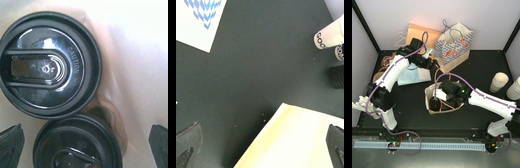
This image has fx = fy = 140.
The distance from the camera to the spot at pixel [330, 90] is 50.6 cm.
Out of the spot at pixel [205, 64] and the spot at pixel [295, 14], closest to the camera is the spot at pixel [205, 64].
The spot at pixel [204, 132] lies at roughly 29.6 cm from the camera.
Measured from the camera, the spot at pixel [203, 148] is 29.1 cm away.
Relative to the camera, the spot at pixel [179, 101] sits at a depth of 28.0 cm.
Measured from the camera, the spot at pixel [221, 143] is 31.0 cm away.
